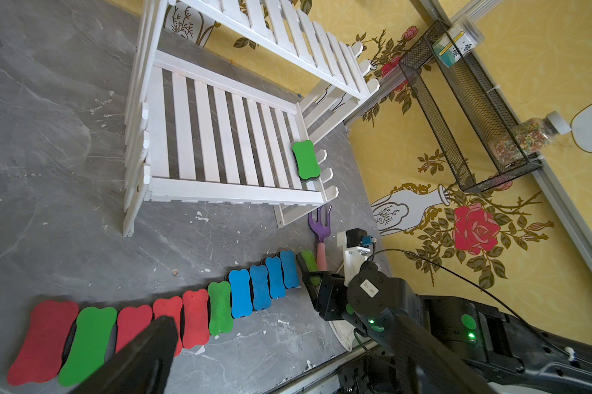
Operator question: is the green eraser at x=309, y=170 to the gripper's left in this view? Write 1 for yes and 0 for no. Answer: 0
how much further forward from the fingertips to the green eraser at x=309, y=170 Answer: That'd be 32.4 cm.
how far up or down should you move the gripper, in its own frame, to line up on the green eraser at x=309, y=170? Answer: You'd move 5.3 cm down.
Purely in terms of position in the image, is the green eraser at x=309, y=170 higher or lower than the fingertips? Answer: In the image, the green eraser at x=309, y=170 appears higher than the fingertips.
